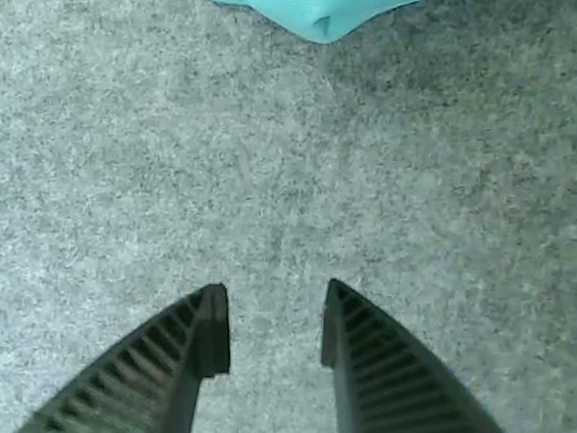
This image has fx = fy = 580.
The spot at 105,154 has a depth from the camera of 25.9cm.
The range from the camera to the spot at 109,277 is 26.5cm.
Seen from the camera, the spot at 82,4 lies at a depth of 25.2cm.
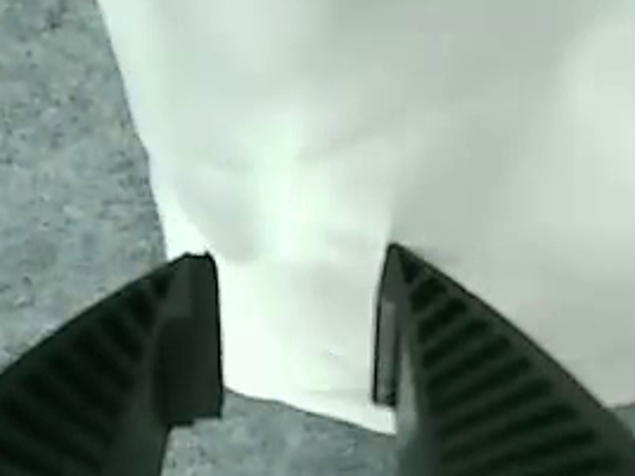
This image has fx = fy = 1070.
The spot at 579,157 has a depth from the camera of 15.2cm.
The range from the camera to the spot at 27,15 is 15.1cm.
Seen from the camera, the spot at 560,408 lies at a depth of 10.3cm.
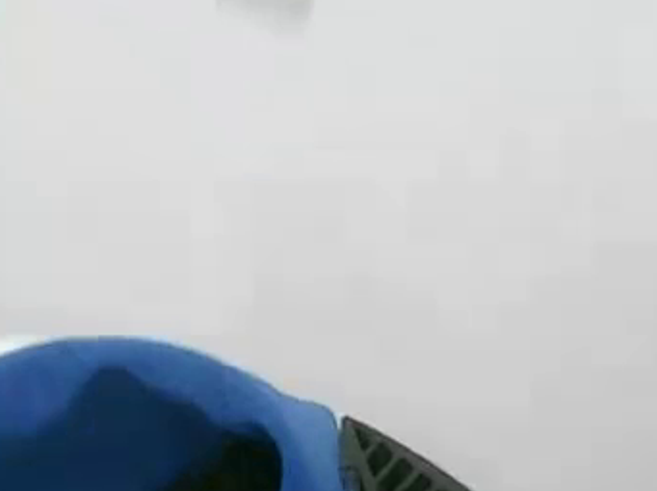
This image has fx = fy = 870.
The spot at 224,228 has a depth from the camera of 55.8cm.
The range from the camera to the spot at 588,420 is 62.3cm.
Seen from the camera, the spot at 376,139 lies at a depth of 53.7cm.
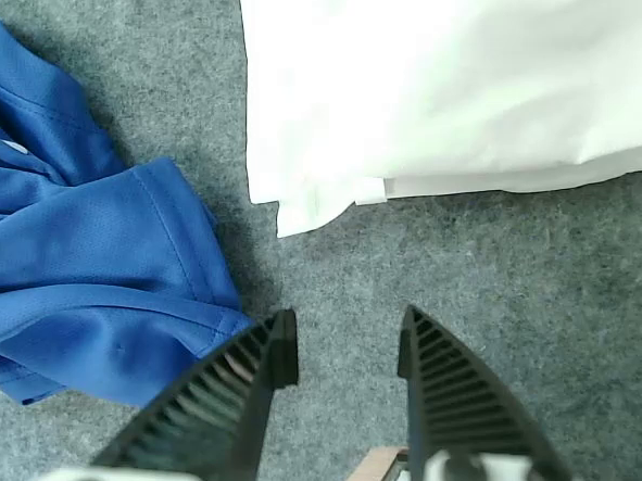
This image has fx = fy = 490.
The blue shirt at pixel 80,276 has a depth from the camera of 19.9cm.
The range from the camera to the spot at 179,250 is 20.5cm.
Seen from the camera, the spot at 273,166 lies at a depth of 21.4cm.
